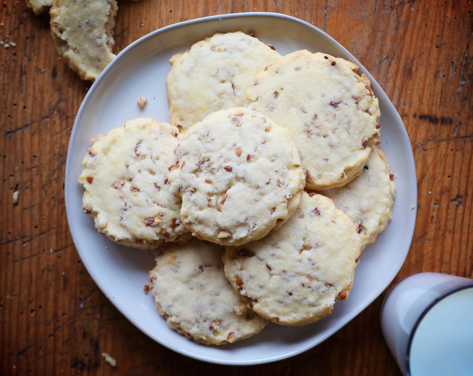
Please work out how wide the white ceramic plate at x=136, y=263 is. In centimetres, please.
20.4 cm
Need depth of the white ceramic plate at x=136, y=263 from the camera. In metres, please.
0.274 m
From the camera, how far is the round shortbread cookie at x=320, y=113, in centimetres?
24.4 cm
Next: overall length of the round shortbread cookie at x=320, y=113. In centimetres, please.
7.5 cm
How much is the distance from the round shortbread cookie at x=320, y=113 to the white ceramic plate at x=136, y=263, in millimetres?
139 mm
